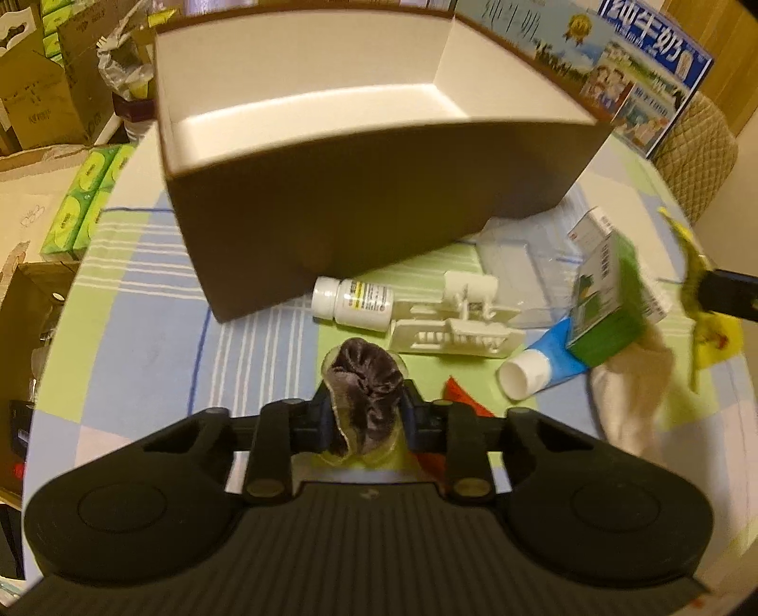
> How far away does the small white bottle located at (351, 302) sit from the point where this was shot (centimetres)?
20.4 centimetres
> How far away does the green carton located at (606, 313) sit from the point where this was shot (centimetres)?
19.6 centimetres
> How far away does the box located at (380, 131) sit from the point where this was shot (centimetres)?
13.8 centimetres
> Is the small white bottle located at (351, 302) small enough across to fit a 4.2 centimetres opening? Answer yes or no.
Yes
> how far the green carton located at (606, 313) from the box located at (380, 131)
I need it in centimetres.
18.2 centimetres
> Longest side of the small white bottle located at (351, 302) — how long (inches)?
1.8 inches
